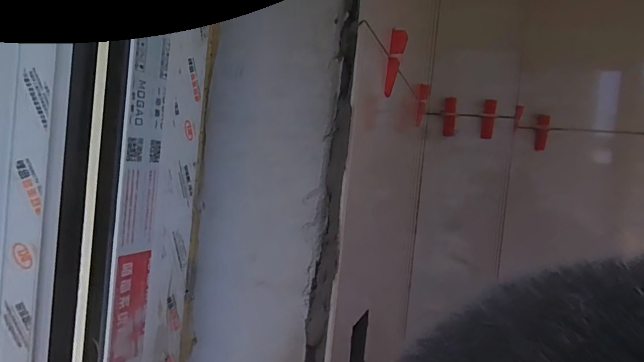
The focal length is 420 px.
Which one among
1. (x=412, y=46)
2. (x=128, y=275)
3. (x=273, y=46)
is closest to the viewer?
(x=128, y=275)

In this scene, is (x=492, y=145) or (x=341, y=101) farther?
(x=492, y=145)

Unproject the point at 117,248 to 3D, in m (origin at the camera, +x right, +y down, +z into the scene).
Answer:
(-0.174, 0.058, 0.357)

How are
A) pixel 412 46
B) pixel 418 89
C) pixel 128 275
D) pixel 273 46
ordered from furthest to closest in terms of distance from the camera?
pixel 412 46 → pixel 418 89 → pixel 273 46 → pixel 128 275

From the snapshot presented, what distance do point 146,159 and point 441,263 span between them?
1.921 ft

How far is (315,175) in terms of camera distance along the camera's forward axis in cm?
40.2

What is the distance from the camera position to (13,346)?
31.8 centimetres

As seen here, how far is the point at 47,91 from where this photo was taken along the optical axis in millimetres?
318

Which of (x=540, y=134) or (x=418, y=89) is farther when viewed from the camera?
(x=540, y=134)

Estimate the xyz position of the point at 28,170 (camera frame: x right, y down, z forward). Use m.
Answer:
(-0.220, -0.008, 0.315)

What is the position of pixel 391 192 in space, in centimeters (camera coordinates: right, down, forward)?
(13.4, 2.2, 80.3)

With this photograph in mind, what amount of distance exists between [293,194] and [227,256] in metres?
0.10

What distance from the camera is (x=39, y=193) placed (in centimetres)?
32.0

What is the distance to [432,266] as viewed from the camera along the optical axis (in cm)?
79.4

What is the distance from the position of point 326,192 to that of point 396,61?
0.560ft

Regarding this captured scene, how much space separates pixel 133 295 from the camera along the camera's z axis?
37.8cm

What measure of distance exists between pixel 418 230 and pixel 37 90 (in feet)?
2.16

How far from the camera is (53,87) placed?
0.32m

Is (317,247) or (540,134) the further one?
(540,134)

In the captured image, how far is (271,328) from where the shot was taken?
0.42 meters

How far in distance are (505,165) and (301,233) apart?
1.637 feet

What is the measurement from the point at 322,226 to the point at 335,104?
11.8 centimetres

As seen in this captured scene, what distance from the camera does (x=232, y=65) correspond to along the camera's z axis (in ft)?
1.42
